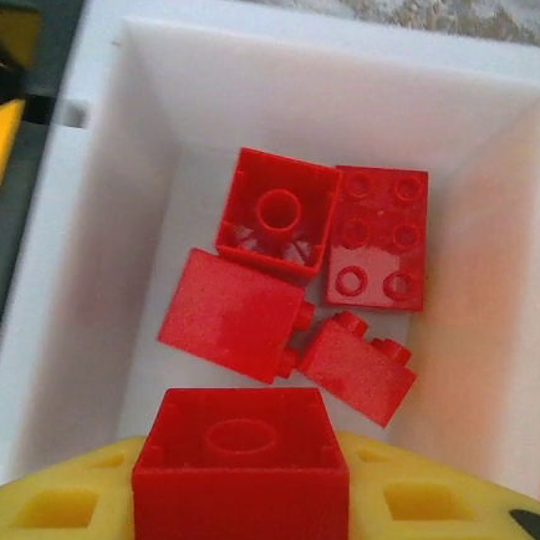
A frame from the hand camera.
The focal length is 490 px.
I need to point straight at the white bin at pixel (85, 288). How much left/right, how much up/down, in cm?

4 cm left, 2 cm up

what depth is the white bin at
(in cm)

12 cm

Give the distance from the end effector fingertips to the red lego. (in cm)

3 cm

